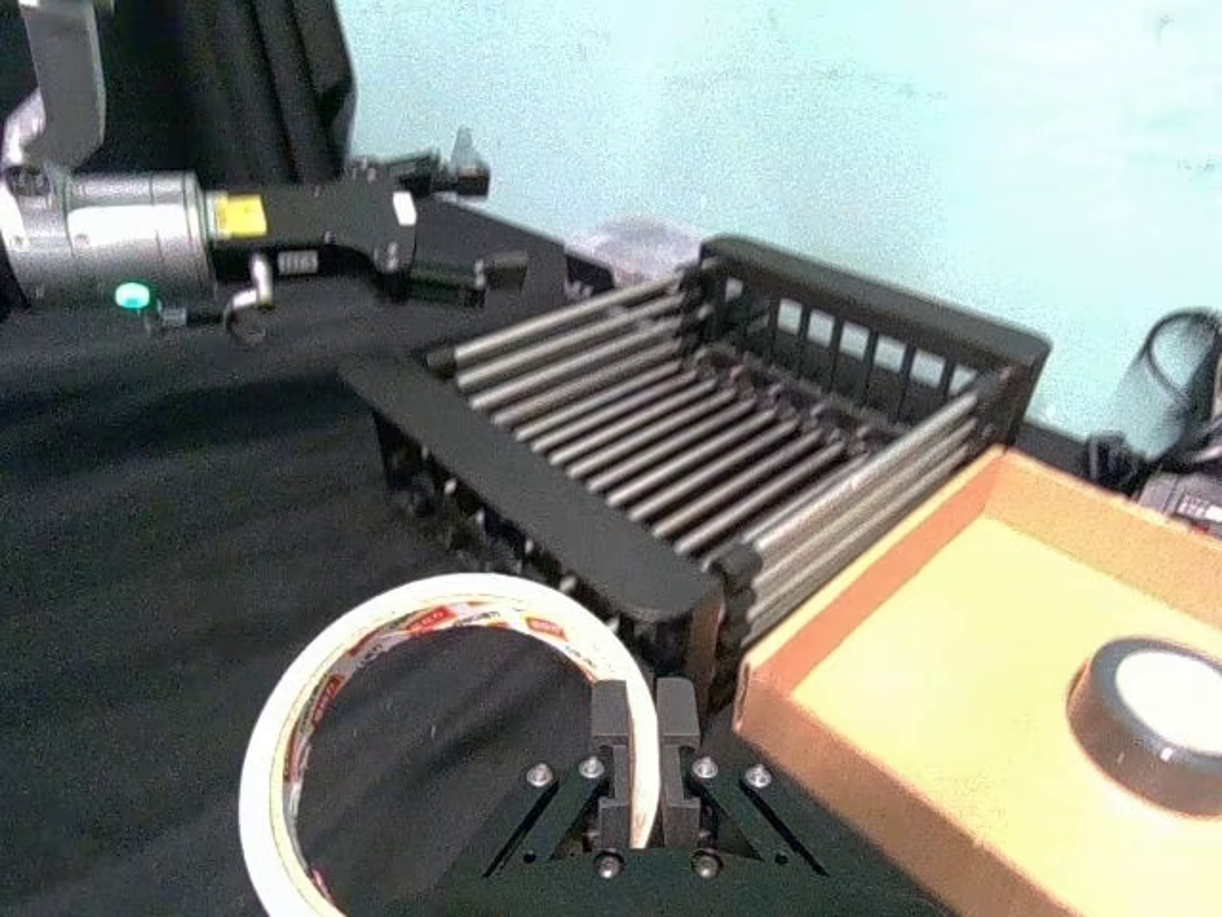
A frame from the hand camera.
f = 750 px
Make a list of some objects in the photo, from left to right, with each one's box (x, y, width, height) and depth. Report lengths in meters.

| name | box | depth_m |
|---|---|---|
| black dish rack | [344, 237, 706, 472] | 0.411 |
| clear plastic container | [565, 216, 140, 71] | 0.582 |
| cardboard box | [735, 449, 487, 468] | 0.296 |
| black tape roll | [1067, 638, 155, 178] | 0.250 |

